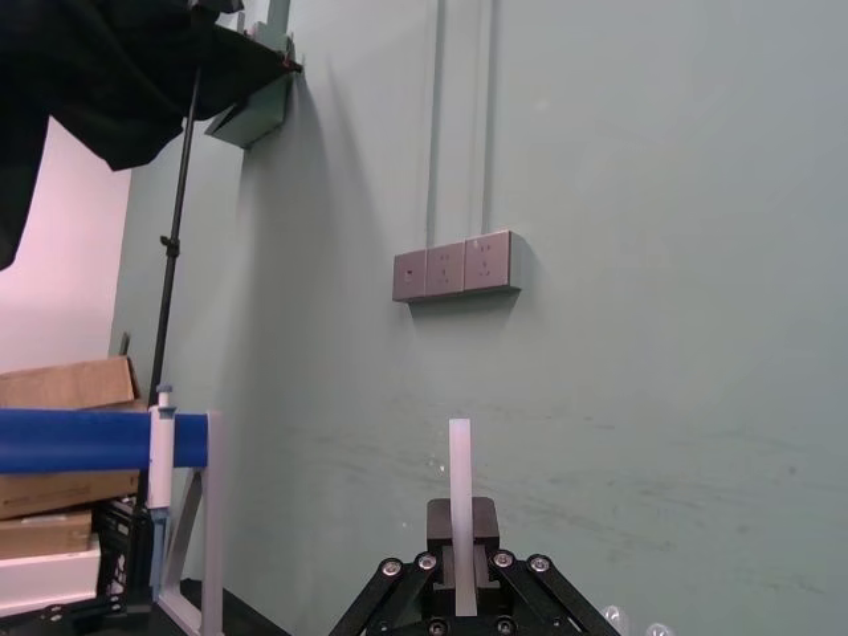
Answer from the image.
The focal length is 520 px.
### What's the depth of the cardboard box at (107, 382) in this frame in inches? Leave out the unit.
65.4

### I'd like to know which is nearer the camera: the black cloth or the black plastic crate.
black cloth

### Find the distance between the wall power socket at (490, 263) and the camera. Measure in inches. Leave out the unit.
32.0

